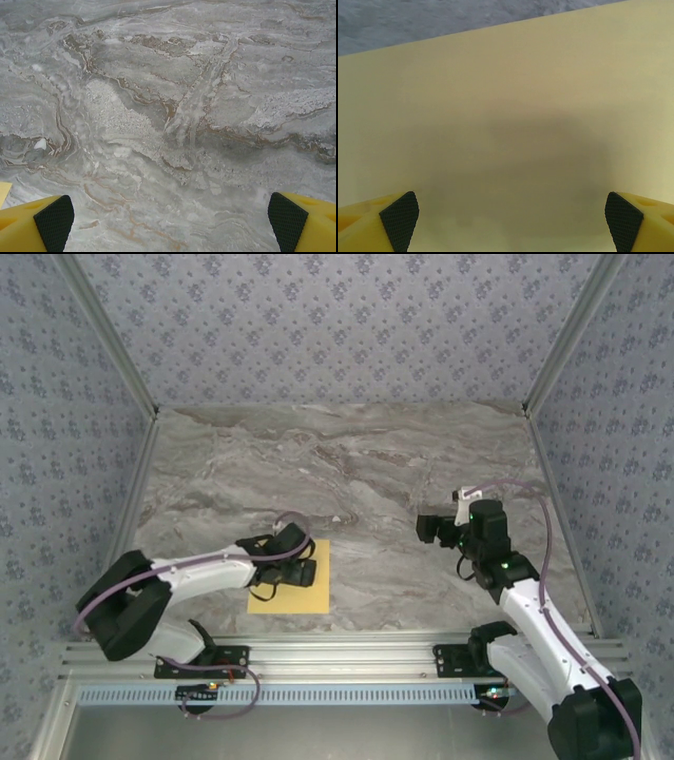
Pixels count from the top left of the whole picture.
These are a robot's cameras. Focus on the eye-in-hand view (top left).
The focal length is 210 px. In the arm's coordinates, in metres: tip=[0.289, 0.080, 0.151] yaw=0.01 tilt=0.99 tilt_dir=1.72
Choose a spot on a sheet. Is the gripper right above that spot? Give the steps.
Sheet: pixel (3, 191)
Going straight down, the gripper lands at: (198, 227)
Error right in the image ~ -0.262 m
Error up in the image ~ 0.051 m
Image right, in the arm's axes = (cos(yaw), sin(yaw)) = (cos(0.01), sin(0.01)) = (1.000, 0.010)
Image up, in the arm's axes = (-sin(yaw), cos(yaw)) = (-0.010, 1.000)
Move = error right * image right + error up * image up = -0.262 * (1.000, 0.010) + 0.051 * (-0.010, 1.000) = (-0.263, 0.048) m
Goal = tip + move = (0.289, 0.080) + (-0.263, 0.048) = (0.026, 0.128) m
Length of the move = sqrt((-0.263)**2 + 0.048**2) = 0.267 m
Lined up (within 0.02 m)? 0.267 >= 0.02, so no
